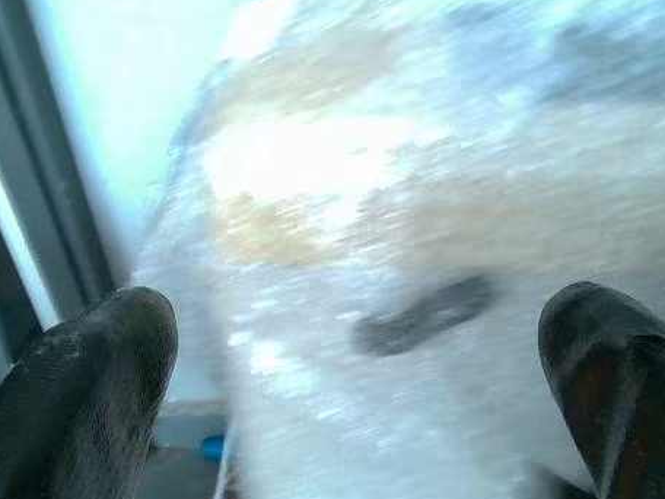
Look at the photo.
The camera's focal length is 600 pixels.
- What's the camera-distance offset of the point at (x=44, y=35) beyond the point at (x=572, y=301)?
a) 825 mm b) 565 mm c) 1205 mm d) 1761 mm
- b)
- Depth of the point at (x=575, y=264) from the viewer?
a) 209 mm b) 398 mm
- a)
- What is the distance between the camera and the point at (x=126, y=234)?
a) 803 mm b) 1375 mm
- a)
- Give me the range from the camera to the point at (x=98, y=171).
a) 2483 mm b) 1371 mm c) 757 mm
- c)
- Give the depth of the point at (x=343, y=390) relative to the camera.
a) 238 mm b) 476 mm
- a)
